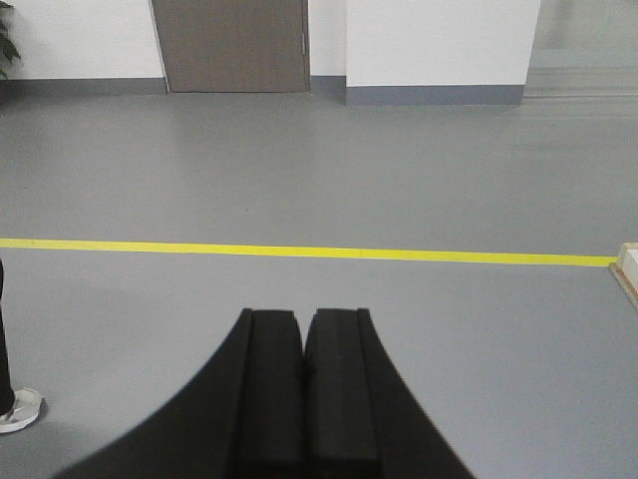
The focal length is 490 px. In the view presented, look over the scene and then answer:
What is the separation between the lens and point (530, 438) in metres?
1.036

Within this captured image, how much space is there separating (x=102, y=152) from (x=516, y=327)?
79.15 inches

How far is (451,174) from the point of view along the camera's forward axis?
204.8 centimetres

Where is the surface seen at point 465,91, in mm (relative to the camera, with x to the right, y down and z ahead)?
(863, -683, 2711)

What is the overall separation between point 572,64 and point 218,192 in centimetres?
204.8

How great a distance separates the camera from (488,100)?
271.8cm

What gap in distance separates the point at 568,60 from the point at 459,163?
43.77 inches

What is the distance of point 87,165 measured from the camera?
7.570 ft

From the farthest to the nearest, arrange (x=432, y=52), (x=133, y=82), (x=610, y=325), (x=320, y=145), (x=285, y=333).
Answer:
(x=133, y=82)
(x=432, y=52)
(x=320, y=145)
(x=610, y=325)
(x=285, y=333)

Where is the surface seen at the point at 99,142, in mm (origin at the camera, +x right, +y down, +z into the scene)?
(-1061, -377, 2532)

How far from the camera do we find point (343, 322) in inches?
5.60

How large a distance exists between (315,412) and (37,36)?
3.564 meters

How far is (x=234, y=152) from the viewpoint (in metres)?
2.349

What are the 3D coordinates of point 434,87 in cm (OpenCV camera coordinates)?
(69.7, -70.7, 271.7)

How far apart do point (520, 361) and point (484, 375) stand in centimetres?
10.5

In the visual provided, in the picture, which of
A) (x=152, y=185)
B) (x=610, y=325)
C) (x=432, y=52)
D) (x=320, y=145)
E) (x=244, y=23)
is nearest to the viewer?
(x=610, y=325)

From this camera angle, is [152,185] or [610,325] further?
[152,185]

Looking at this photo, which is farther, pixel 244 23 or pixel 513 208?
pixel 244 23

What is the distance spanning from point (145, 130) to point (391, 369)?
2.732 meters

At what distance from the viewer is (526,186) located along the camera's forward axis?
193.6 cm

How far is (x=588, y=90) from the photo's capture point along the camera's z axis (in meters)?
2.742

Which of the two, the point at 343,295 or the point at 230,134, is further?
the point at 230,134

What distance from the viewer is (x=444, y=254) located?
1.583m
